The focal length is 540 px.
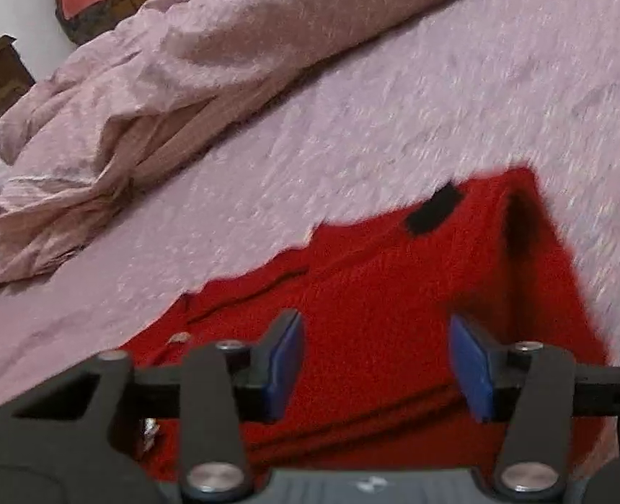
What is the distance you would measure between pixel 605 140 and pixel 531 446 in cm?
28.7

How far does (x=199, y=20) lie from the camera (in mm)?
662

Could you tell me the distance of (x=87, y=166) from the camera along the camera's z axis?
2.462ft

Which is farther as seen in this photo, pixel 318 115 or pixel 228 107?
pixel 228 107

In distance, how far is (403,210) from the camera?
35.6cm

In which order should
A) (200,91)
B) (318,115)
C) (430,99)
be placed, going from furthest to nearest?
(200,91)
(318,115)
(430,99)

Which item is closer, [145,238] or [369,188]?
[369,188]

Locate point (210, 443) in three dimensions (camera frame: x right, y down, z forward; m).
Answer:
(-0.014, 0.026, 0.070)

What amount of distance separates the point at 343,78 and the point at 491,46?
0.205m

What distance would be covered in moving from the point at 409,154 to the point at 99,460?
397 millimetres

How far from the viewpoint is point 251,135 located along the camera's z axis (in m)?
0.676

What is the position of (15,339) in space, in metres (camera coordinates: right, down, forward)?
(-0.422, 0.133, 0.678)

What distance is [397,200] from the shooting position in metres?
0.391

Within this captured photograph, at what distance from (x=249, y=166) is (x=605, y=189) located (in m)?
0.411

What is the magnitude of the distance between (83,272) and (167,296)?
25.9cm

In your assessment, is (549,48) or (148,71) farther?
(148,71)

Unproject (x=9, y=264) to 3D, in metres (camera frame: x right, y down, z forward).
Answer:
(-0.516, 0.033, 0.818)

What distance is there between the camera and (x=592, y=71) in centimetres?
34.5

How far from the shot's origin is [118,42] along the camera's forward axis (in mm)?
1122

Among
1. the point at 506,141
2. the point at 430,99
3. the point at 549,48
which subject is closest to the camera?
the point at 506,141

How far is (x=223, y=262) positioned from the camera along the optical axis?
1.594ft

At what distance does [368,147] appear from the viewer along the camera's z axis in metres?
0.479

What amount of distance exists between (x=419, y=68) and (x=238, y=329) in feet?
1.088
